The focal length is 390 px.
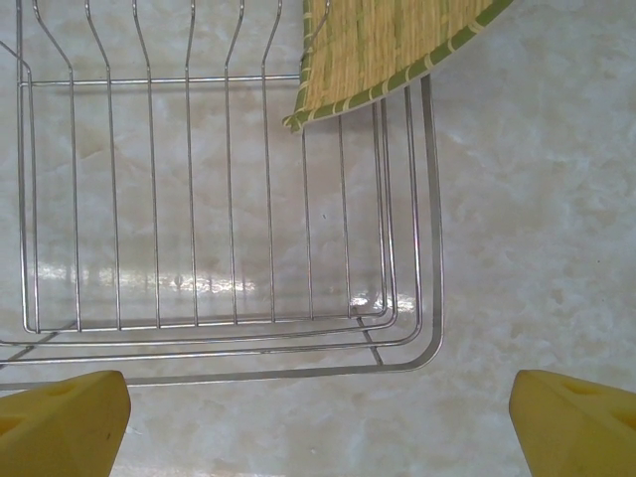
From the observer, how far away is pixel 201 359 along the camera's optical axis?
0.326 meters

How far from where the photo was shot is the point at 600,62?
0.351 meters

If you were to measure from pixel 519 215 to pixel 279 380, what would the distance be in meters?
0.252

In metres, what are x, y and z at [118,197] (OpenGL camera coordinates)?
(-0.168, 0.038, -0.328)

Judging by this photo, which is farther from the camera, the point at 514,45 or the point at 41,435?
the point at 514,45

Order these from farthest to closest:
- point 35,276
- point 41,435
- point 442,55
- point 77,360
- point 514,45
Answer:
point 514,45
point 35,276
point 77,360
point 442,55
point 41,435

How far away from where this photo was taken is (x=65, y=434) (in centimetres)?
7.1

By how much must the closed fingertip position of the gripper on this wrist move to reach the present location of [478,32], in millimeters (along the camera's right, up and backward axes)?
(70, 128, -77)

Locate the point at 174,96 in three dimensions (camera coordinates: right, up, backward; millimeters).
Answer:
(-123, 125, -333)

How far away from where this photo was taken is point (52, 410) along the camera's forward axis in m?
0.070

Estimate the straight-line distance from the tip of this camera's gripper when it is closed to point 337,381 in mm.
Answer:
251

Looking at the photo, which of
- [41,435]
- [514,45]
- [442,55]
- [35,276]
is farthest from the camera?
[514,45]

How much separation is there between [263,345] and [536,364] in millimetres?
237

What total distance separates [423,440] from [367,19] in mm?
329

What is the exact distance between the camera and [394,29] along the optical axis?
0.229 m

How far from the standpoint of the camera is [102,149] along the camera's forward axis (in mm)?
329

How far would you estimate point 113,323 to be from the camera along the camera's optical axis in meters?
0.324

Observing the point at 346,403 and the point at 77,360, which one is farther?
the point at 346,403

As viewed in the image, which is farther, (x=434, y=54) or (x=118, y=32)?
(x=118, y=32)

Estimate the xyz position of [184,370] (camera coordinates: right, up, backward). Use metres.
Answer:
(-0.112, -0.107, -0.325)

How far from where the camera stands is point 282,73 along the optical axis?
13.30 inches

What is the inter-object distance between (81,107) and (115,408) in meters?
0.325

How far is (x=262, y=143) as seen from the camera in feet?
1.099

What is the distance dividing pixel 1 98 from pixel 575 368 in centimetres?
54.5

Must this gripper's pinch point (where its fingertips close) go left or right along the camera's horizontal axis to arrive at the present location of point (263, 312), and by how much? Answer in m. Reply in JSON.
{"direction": "left", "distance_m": 0.046}

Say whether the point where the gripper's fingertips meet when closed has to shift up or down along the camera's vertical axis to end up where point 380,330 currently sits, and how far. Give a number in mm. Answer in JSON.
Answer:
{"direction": "down", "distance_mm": 40}

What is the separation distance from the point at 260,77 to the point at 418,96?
0.139 m
